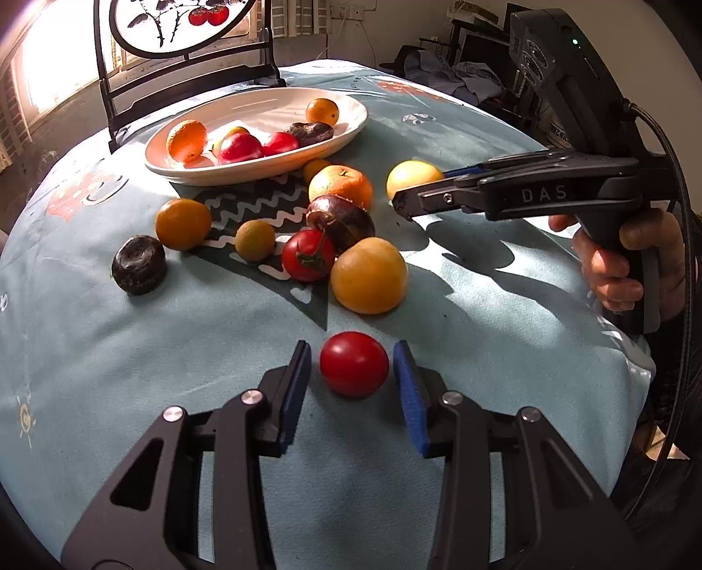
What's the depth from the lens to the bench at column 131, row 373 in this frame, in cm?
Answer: The depth is 11.0 centimetres.
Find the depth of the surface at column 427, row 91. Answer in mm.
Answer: Somewhere near 443 millimetres.
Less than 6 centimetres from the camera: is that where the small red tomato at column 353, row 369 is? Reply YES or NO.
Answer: NO
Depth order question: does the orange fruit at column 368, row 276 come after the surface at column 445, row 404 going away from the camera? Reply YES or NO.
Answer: YES
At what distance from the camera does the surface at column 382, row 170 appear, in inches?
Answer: Maybe 9.2 inches.
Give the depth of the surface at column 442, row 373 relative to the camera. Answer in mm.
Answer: Around 126 millimetres.
